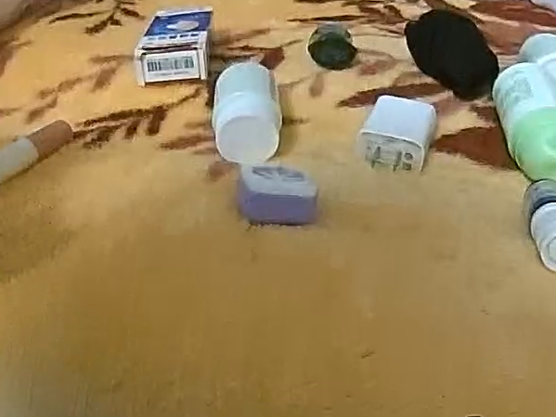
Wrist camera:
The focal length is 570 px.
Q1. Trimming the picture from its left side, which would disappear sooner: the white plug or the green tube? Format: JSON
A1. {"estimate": "the white plug"}

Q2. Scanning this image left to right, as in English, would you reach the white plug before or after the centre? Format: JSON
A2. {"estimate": "after"}

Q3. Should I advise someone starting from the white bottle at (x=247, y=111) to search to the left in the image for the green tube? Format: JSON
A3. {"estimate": "no"}

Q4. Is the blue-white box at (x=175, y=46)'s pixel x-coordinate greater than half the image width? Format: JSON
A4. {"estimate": "no"}

